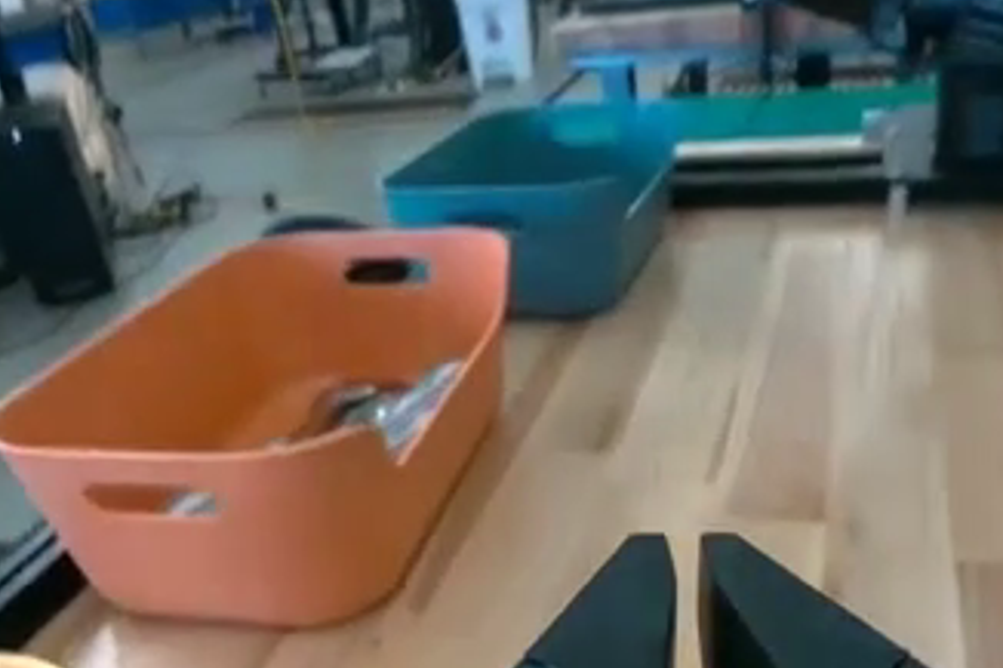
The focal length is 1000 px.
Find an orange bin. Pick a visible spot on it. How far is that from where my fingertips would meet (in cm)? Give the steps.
Where the fingertips would meet: at (690, 583), depth ≈ 11.0 cm
Orange bin: at (232, 521), depth ≈ 31.3 cm
Ahead = object depth − fingertip depth = 31.3 − 11.0 = 20.3 cm
Right of the fingertips ≈ -12.5 cm
Down from the fingertips ≈ 1.6 cm
Straight-line distance = √(ahead² + right² + down²) = √(20.3² + (-12.5)² + 1.6²) = 23.9 cm
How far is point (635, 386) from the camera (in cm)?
48.2
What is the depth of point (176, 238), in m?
3.523
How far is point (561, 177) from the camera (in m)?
0.707
